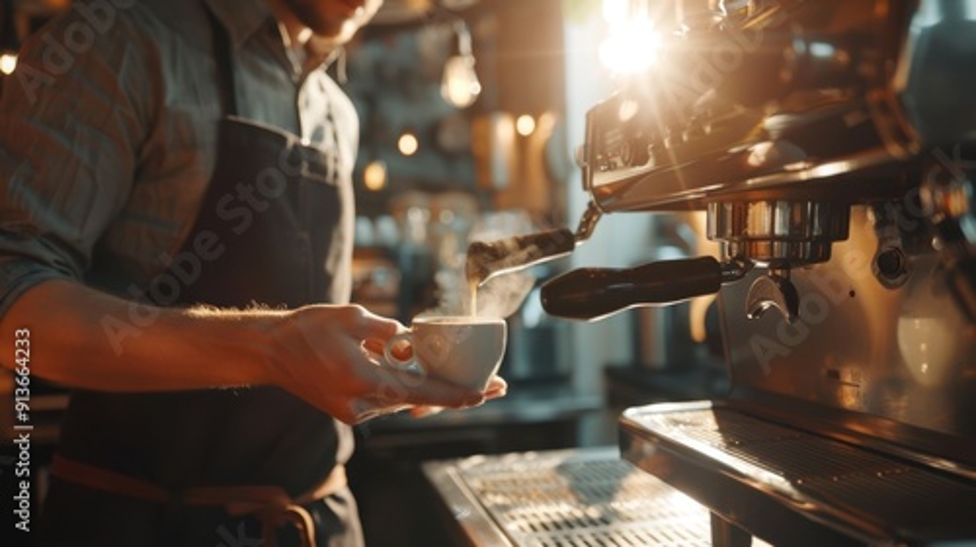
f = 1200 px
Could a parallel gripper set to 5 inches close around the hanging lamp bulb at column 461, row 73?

Yes.

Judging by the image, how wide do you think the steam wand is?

0.9 inches.

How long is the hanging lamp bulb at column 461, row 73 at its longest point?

6.5 inches.

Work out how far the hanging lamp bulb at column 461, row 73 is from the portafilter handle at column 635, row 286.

58.1 inches.

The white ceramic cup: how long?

3.5 inches.

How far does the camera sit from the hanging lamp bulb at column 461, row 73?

90.1 inches.

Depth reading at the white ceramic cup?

34.5 inches.

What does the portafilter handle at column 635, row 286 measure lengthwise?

5.9 inches.

